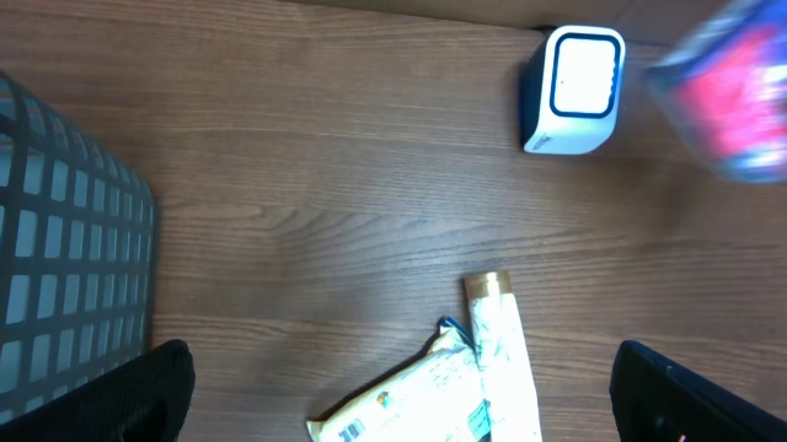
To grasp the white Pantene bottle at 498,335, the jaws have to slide right.
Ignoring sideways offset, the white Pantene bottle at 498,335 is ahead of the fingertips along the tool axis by 243 millimetres.
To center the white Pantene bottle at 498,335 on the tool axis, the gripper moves 105 millimetres to the right and 211 millimetres down.
